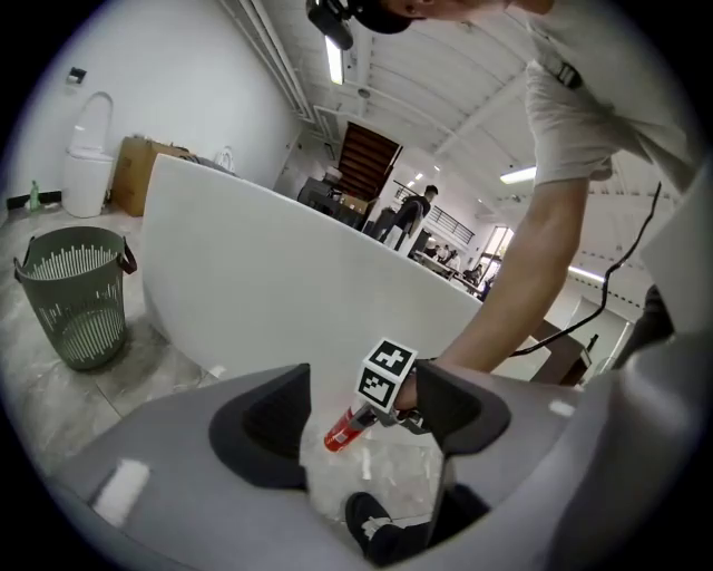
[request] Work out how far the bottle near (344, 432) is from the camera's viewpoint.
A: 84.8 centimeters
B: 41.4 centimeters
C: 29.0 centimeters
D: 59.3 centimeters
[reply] C
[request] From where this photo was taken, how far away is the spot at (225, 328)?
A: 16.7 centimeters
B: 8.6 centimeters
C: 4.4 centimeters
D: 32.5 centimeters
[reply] D
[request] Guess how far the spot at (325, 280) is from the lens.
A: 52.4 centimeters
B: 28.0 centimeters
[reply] B
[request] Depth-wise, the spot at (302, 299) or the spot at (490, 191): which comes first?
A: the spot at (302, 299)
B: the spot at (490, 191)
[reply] A
